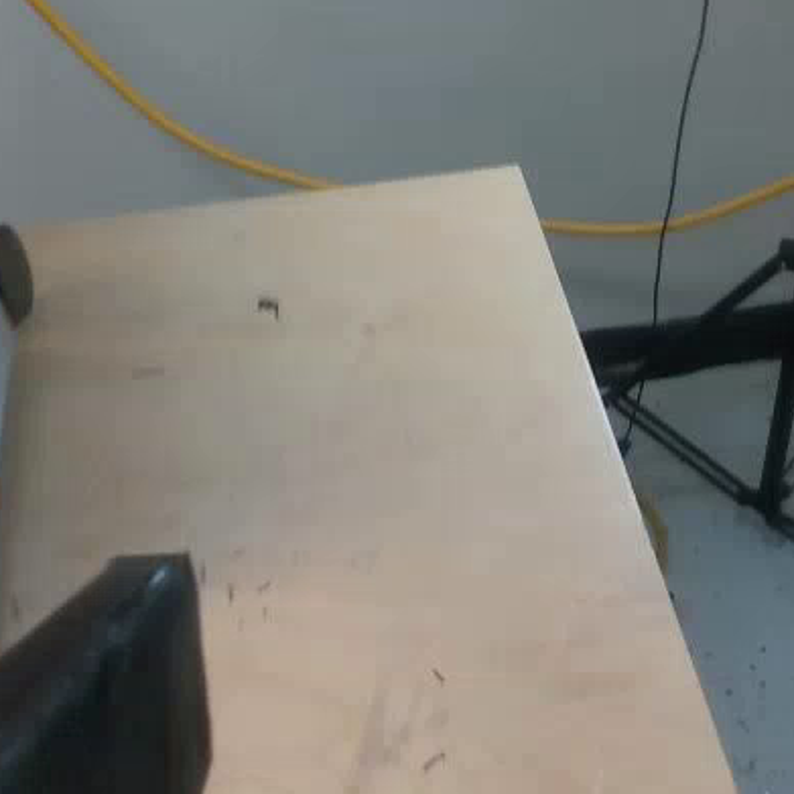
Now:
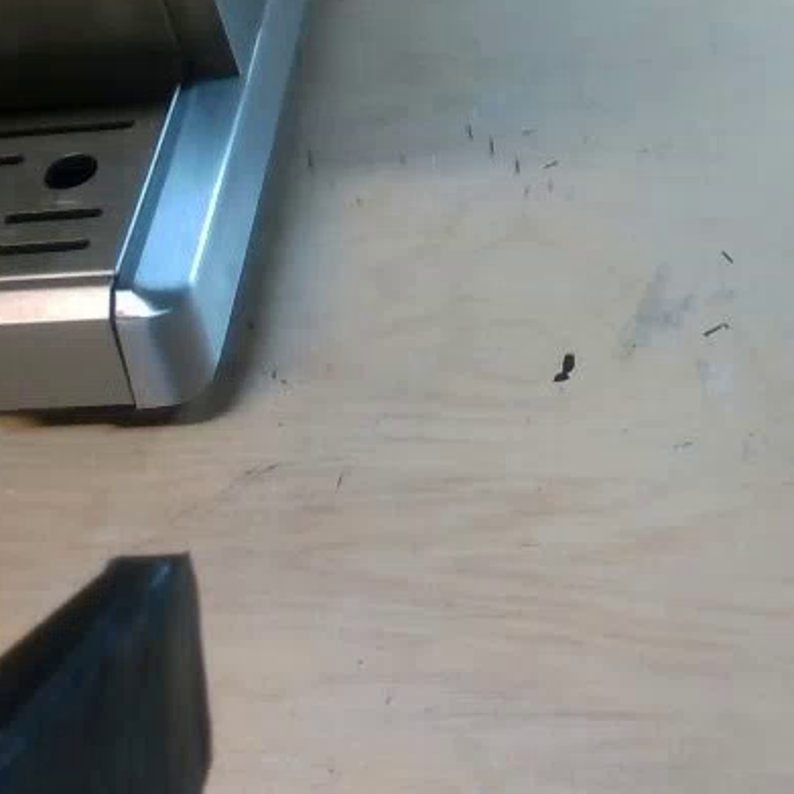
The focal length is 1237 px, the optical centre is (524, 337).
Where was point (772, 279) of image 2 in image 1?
[481, 697]
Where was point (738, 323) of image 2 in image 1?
[453, 753]
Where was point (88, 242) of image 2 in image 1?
out of view
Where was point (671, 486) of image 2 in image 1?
out of view
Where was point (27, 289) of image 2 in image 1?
out of view
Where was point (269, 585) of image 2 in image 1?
out of view
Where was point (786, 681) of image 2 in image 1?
out of view
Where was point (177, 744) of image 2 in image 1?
on the gripper
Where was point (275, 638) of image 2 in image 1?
out of view
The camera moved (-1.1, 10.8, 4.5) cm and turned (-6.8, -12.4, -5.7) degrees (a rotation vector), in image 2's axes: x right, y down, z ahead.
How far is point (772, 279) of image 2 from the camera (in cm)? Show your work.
In image 1: (481, 697)
Lens distortion: small
With the camera's turn undone = (481, 697) rotated by (6.8, 12.4, 5.7) degrees = (720, 553)
Disparity in y = 553 - 279 = 274 px
Pixels from centre = 553 - 337 = 216 px
Depth = (focal length × move down - pixels from centre × move ahead) / disparity = (1237 × 10.8 - 216 × 4.5) / 274 = (13359.6 - 972) / 274 = 12387.6 / 274 = 45.2 cm
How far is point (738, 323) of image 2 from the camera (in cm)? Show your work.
In image 1: (453, 753)
Lens distortion: small
With the camera's turn undone = (453, 753) rotated by (6.8, 12.4, 5.7) degrees = (687, 602)
Disparity in y = 602 - 323 = 279 px
Pixels from centre = 602 - 337 = 265 px
Depth = (focal length × move down - pixels from centre × move ahead) / disparity = (1237 × 10.8 - 265 × 4.5) / 279 = (13359.6 - 1192.5) / 279 = 12167.1 / 279 = 43.6 cm
